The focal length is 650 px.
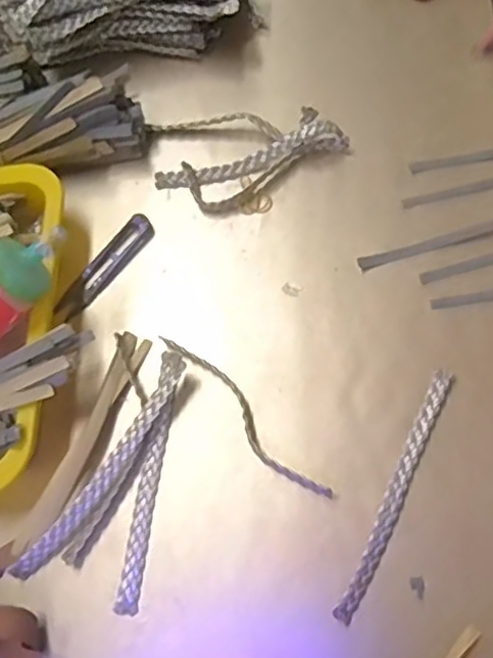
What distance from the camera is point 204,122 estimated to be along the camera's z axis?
545 mm

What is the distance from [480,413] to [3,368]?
1.037 feet

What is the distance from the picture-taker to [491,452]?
40.6cm

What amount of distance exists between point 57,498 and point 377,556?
0.699ft

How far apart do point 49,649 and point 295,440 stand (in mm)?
199

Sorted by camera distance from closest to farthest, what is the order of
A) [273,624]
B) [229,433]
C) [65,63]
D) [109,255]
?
[273,624], [229,433], [109,255], [65,63]

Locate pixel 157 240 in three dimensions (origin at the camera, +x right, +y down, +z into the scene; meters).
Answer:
(-0.069, -0.069, 0.513)

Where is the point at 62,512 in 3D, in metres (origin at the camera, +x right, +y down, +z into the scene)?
(-0.120, 0.121, 0.431)

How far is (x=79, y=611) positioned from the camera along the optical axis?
0.413 metres

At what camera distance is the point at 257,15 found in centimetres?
57.8

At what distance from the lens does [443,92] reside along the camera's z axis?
52.5cm

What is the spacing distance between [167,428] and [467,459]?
20.3cm

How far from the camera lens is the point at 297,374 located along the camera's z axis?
1.477 ft

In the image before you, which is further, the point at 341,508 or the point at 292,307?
the point at 292,307

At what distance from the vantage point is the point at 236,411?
0.444 metres

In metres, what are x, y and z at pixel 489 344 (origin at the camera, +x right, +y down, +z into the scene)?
(0.168, 0.011, 0.437)

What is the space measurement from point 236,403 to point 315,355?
6.5cm

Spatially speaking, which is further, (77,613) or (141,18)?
(141,18)

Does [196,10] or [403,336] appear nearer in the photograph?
[403,336]

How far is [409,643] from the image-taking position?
1.231 ft

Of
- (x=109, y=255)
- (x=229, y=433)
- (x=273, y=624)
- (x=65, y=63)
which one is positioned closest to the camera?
(x=273, y=624)

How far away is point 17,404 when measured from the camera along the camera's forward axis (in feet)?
1.406

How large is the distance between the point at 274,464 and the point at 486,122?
1.050ft
